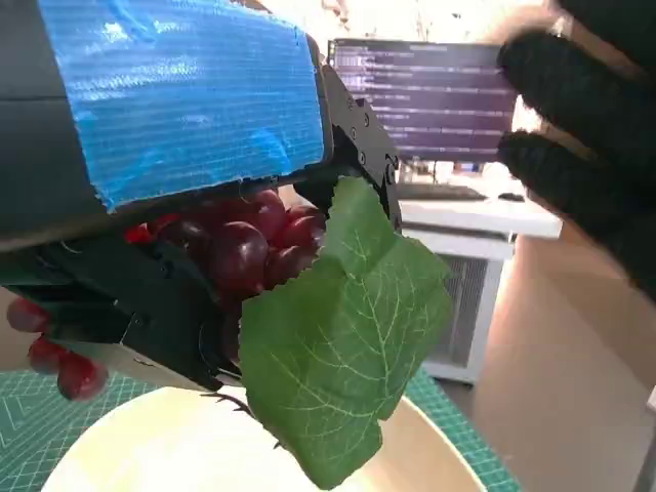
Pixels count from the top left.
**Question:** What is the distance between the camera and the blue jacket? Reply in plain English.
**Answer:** I can't tell, because I don't see any blue jacket.

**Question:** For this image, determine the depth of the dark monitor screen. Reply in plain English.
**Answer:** Estimated at 123.8 cm.

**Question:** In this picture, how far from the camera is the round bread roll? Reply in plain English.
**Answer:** I'd need a view that shows the round bread roll, and this one doesn't.

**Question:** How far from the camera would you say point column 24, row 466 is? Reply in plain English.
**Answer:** 28.9 cm or so.

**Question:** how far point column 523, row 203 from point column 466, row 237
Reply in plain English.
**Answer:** Somewhere around 27.2 cm.

